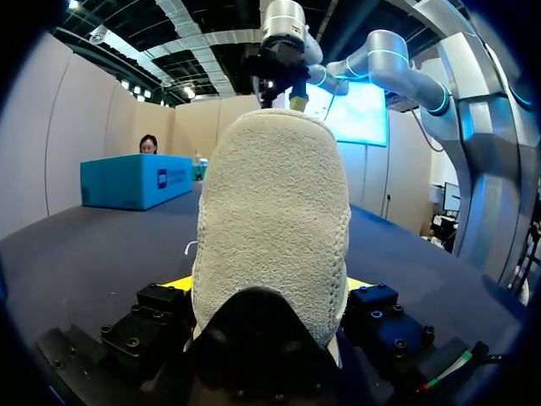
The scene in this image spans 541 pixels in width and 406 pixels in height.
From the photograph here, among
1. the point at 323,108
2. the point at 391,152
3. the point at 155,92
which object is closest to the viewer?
the point at 323,108

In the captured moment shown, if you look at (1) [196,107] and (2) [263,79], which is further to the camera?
(1) [196,107]

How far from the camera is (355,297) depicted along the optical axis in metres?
0.067

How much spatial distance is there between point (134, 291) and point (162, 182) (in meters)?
0.415

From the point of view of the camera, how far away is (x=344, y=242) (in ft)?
0.214

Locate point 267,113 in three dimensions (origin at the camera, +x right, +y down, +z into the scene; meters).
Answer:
(-0.001, -0.038, 0.071)

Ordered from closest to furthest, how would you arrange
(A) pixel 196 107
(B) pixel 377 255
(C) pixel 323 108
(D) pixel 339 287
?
(D) pixel 339 287 < (B) pixel 377 255 < (C) pixel 323 108 < (A) pixel 196 107

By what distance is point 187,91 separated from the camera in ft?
15.133

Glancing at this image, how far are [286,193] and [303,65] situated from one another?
32.9 centimetres

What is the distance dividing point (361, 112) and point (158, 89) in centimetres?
584.8

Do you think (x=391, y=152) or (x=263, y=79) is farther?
(x=391, y=152)

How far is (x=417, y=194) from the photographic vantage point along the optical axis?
2.019 meters

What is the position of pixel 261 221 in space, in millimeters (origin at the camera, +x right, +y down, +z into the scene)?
(-3, 7, 63)

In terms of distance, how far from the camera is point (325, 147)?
0.068 metres

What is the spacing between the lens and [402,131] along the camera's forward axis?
1914mm

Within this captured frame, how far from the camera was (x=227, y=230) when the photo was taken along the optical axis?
0.064 metres

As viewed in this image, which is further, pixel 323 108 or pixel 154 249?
pixel 323 108

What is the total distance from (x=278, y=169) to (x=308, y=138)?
0.72 inches

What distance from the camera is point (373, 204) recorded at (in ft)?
7.070

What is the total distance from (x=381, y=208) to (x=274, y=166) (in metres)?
2.575

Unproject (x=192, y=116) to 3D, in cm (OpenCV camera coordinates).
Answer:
(-117.7, -131.9, 234.5)

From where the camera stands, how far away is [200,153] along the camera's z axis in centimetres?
240.9

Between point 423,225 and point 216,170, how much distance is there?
10.289ft
